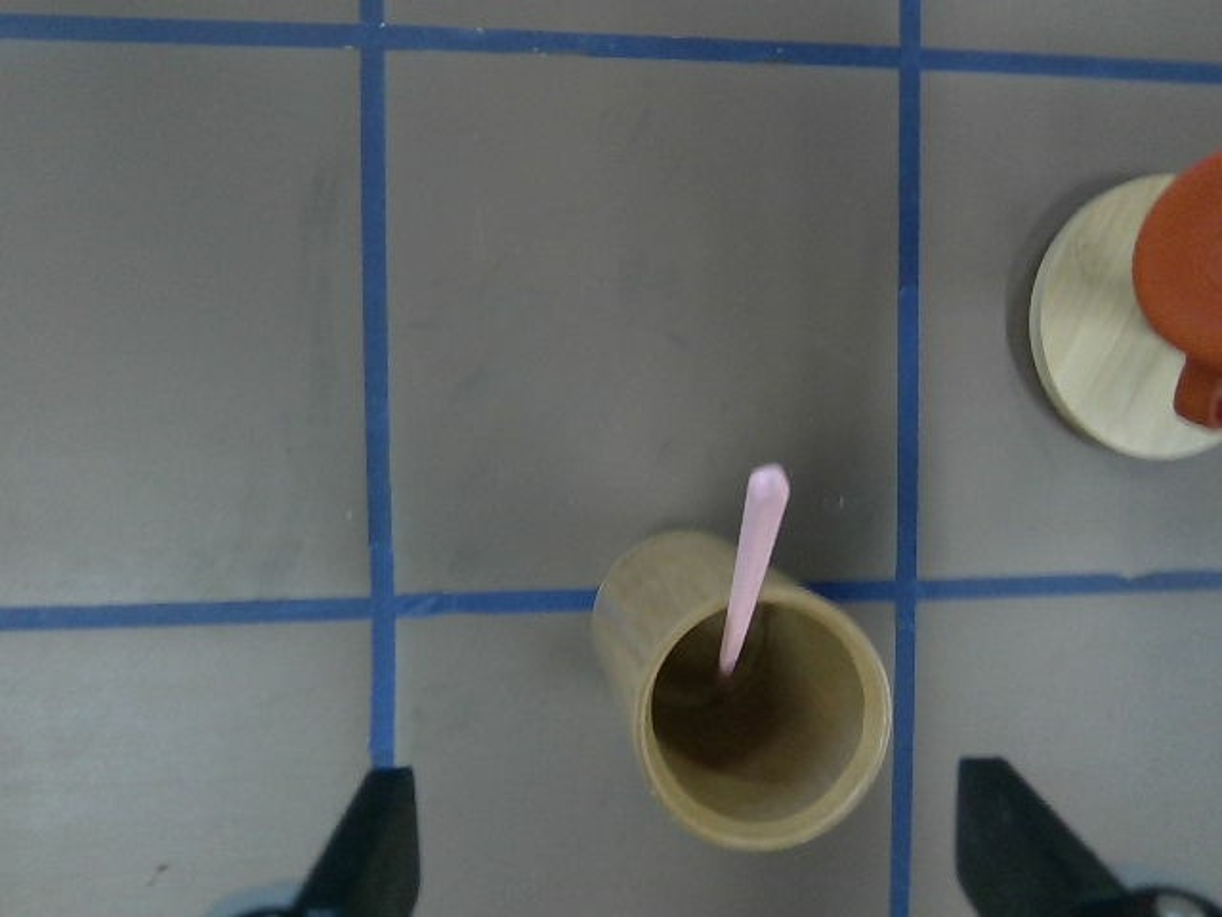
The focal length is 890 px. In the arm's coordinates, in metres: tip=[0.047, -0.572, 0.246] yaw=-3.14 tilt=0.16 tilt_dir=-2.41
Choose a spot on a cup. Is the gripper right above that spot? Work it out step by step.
Cup: pixel (760, 759)
Spot straight below the gripper: (581, 587)
Offset right in the picture ≈ 0.059 m
Offset up in the picture ≈ -0.054 m
Picture right, in the arm's axes = (cos(yaw), sin(yaw)) = (cos(-3.14), sin(-3.14)) = (-1.000, -0.002)
Picture up, in the arm's axes = (-sin(yaw), cos(yaw)) = (0.002, -1.000)
Move = offset right × picture right + offset up × picture up = 0.059 × (-1.000, -0.002) + (-0.054) × (0.002, -1.000) = (-0.059, 0.054) m
New position = tip + move = (0.047, -0.572) + (-0.059, 0.054) = (-0.012, -0.518) m
Distance to move = √((-0.059)² + 0.054²) = 0.080 m
Lined up (within 0.02 m)? 0.080 ≥ 0.02, so no
